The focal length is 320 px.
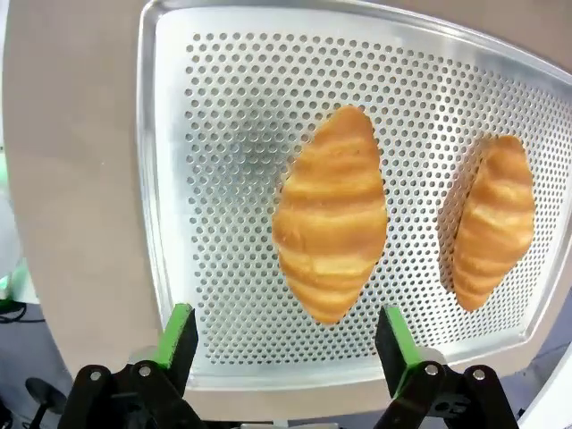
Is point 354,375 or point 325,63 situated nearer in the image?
point 325,63

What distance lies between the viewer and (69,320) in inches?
9.31

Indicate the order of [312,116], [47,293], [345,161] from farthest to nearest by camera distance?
[47,293], [312,116], [345,161]

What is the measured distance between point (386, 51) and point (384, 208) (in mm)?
103

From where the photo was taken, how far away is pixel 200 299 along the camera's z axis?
0.237 metres

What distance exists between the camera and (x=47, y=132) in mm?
179

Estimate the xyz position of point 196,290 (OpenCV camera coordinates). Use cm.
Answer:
(-6.8, 5.2, 23.3)

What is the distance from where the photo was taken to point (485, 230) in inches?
7.93

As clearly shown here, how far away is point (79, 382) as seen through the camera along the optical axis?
75 millimetres

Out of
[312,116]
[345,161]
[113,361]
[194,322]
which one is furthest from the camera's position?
[113,361]

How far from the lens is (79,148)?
18.7 centimetres

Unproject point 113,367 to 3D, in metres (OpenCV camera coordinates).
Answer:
(-0.167, 0.142, 0.260)

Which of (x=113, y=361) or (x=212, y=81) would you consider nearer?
(x=212, y=81)

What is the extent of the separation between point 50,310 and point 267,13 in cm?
29.8

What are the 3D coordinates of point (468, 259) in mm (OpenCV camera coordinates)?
(139, 30, 219)

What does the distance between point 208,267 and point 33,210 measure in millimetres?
150

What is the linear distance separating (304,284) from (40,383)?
2402 mm

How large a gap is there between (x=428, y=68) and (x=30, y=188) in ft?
0.991

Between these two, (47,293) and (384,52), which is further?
(47,293)

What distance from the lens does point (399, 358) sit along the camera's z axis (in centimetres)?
10.2

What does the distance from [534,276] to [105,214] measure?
40.7cm

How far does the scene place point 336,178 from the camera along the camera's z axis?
0.573 feet

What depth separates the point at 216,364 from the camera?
26.2 cm
